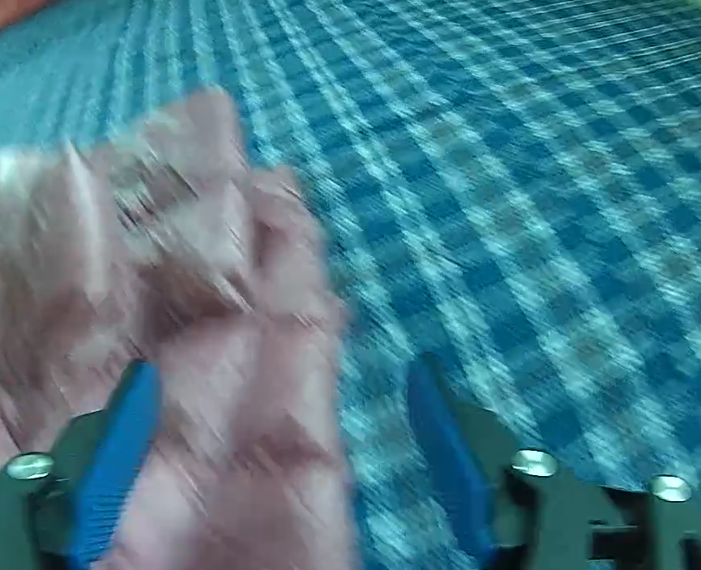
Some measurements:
please estimate depth for the surface at column 680, row 449
18.9 centimetres
What is the Euclidean distance between the surface at column 5, row 94 and the surface at column 0, row 122?
12.0 centimetres
Depth to the surface at column 47, row 495, please.
6.6 centimetres
Compute the depth of the surface at column 0, row 122 in camera coordinates.
54.1 centimetres
I want to know how far the surface at column 646, row 51 is from the surface at column 597, row 427.
36.9 centimetres
Taking 29 centimetres as the threshold, is the surface at column 646, row 51 beyond it from the camera? Yes or no?
Yes
